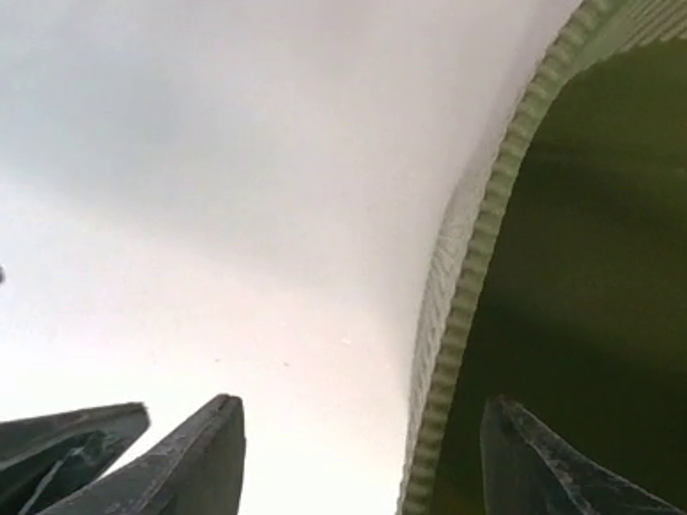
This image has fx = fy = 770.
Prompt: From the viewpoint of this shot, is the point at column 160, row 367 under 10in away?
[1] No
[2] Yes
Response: 1

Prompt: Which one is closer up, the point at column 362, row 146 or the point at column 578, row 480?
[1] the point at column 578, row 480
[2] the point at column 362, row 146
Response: 1

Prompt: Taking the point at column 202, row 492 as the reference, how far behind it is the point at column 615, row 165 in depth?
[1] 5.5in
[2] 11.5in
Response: 2

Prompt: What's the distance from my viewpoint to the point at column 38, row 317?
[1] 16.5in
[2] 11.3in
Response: 1

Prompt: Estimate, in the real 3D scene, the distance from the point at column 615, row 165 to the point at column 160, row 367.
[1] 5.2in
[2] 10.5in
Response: 2

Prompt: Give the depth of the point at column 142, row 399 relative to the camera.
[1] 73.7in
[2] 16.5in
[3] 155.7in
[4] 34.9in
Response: 2

